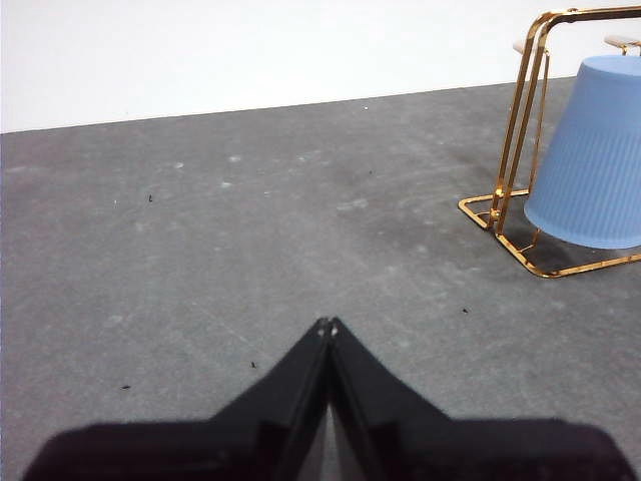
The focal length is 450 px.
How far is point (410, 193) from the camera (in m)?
0.454
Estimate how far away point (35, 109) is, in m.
0.623
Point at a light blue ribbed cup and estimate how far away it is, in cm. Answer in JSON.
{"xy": [584, 200], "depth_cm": 28.9}
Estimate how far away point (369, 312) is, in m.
0.308
